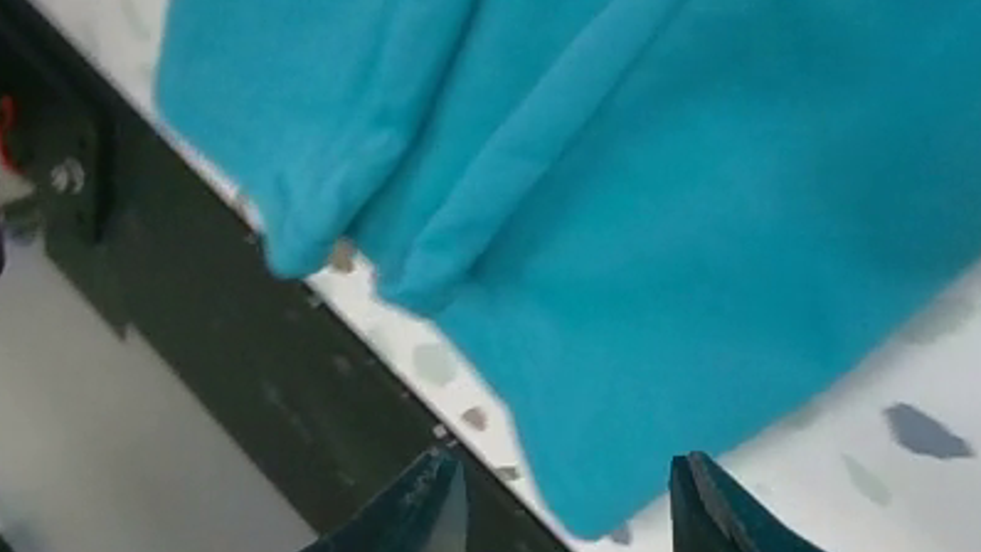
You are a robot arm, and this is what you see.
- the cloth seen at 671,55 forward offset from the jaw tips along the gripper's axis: 99 millimetres
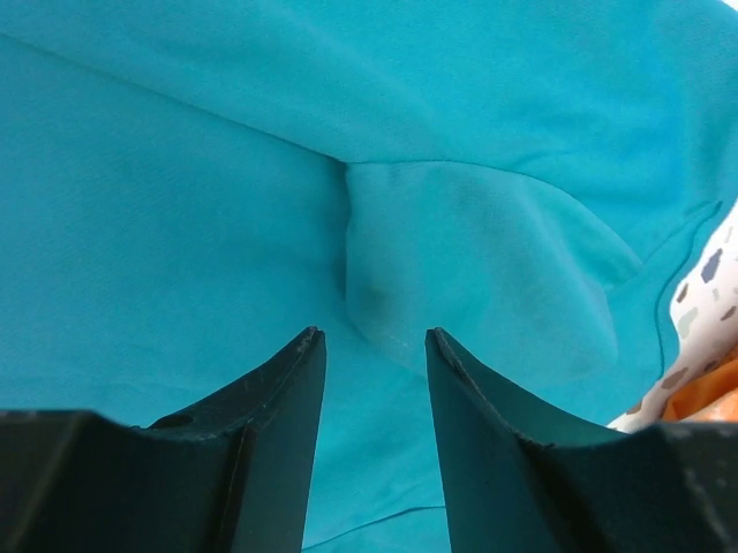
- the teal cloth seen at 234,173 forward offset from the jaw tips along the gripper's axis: 49 millimetres
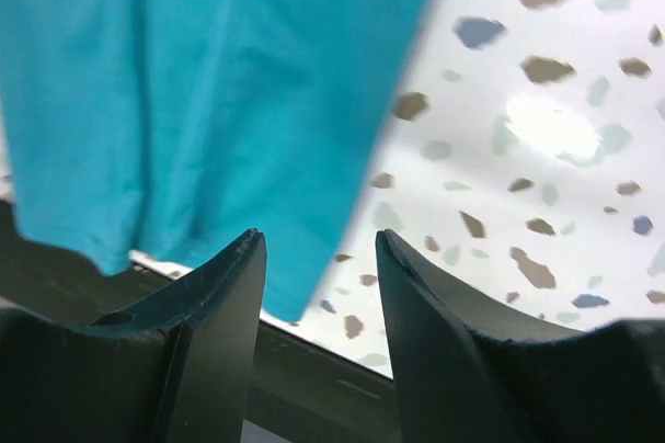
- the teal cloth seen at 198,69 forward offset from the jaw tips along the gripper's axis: 102 millimetres
